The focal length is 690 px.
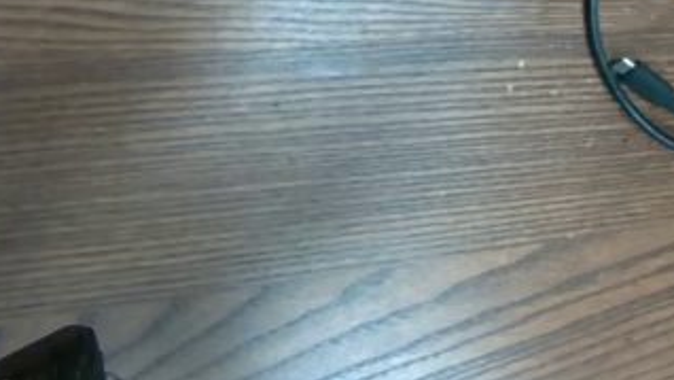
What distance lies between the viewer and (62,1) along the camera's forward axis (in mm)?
245

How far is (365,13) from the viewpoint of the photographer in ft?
0.851

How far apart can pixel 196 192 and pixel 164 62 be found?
0.160 feet

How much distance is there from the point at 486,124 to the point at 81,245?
0.158m

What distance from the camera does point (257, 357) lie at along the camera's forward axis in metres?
0.288

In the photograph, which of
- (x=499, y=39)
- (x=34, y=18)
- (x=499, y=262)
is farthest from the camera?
(x=499, y=262)

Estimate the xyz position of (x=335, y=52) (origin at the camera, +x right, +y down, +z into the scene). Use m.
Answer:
(0.000, -0.052, 0.261)

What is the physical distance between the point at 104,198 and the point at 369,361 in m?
0.123

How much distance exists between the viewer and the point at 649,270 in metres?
0.308

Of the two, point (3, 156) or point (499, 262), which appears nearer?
point (3, 156)

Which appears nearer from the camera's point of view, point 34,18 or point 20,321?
point 34,18

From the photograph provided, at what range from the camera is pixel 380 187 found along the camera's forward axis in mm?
278

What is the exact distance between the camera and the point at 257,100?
10.32 inches

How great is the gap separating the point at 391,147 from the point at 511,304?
0.298 ft

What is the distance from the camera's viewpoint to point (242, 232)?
0.274 metres

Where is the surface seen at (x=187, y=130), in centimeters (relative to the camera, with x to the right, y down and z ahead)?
(-5.3, -2.2, 26.2)

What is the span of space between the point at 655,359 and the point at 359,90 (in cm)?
19.7

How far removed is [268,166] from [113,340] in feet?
0.281

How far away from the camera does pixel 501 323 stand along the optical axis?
302 millimetres

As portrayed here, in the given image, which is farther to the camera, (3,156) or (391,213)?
(391,213)

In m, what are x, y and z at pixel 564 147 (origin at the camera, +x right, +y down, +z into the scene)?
(0.098, -0.018, 0.286)

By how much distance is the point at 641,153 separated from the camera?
292 mm

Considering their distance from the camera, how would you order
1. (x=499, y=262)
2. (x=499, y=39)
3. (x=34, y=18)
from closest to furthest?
(x=34, y=18) → (x=499, y=39) → (x=499, y=262)
